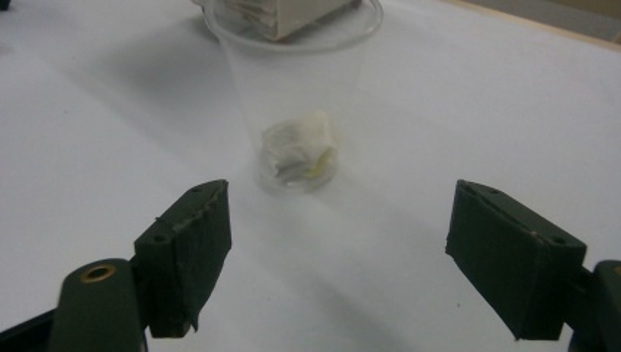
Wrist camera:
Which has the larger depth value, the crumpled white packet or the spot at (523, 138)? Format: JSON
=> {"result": "spot at (523, 138)"}
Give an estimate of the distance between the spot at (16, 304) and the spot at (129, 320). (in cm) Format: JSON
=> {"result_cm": 14.4}
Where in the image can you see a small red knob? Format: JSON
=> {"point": null}
